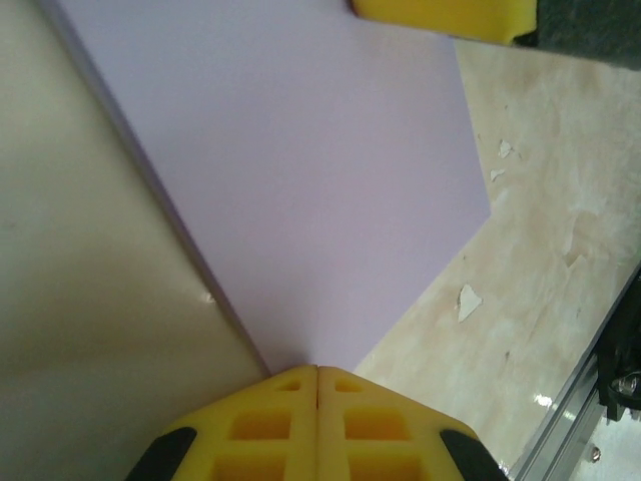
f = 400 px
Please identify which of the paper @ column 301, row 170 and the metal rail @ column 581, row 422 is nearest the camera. the paper
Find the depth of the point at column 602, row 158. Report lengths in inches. roughly 8.3 in
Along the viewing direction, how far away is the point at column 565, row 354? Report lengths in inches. roughly 8.3 in
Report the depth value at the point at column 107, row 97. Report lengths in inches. roughly 2.4 in
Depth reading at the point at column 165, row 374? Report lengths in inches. roughly 2.9 in
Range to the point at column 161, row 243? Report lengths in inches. roughly 2.7 in
